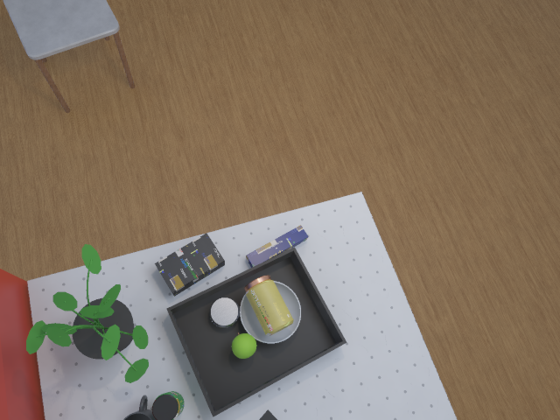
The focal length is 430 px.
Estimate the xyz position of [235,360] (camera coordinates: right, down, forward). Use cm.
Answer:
(-12.4, 42.1, 119.9)

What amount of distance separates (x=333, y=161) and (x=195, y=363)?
5.016ft

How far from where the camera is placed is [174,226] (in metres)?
2.186

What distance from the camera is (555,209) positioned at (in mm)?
2495

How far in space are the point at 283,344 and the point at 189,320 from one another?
0.278 metres

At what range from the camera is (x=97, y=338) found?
105.3cm

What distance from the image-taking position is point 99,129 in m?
2.330

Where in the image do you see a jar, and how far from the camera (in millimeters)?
(268,305), 1134 millimeters

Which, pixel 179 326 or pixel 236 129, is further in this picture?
pixel 236 129

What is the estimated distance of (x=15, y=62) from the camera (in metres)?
2.416

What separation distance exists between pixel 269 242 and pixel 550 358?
1.743 m

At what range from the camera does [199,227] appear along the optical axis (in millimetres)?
2199

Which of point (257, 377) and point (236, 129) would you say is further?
point (236, 129)

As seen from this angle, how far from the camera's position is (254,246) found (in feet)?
4.355

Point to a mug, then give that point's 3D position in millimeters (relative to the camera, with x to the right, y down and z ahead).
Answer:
[142,410], at (-342, 497, 1053)

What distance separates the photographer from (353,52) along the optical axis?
2.734 meters

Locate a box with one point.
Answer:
(277, 246)

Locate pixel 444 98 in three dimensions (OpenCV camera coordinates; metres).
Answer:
(1.007, -0.683, 2.687)

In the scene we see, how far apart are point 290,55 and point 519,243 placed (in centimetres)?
169.7

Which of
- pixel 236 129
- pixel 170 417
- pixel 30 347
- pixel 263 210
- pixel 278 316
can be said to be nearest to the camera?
pixel 30 347
